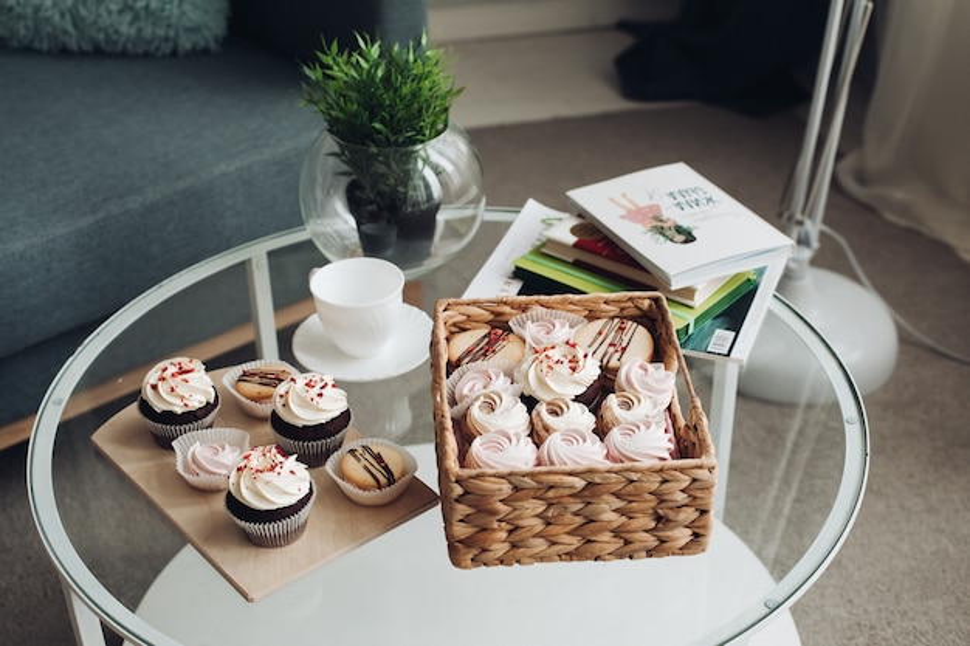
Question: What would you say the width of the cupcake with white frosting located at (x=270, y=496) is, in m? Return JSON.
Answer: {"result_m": 0.07}

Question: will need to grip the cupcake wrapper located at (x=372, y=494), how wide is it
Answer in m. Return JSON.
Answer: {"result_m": 0.07}

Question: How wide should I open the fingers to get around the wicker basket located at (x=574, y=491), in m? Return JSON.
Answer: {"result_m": 0.23}

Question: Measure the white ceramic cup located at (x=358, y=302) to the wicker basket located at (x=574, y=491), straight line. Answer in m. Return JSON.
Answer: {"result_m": 0.36}

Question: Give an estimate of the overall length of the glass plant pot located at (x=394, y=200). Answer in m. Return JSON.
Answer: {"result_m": 0.17}

